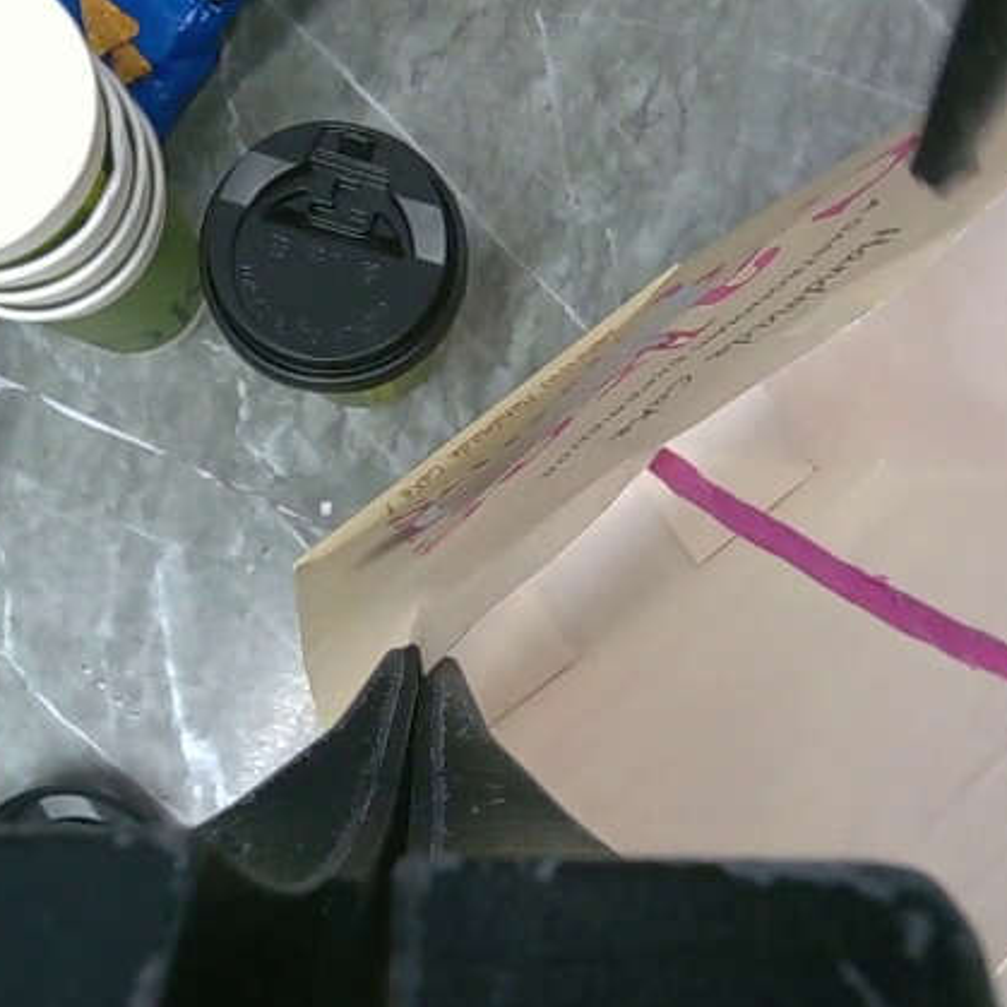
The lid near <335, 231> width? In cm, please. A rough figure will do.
9 centimeters.
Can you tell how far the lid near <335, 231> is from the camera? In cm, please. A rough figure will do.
31 centimeters.
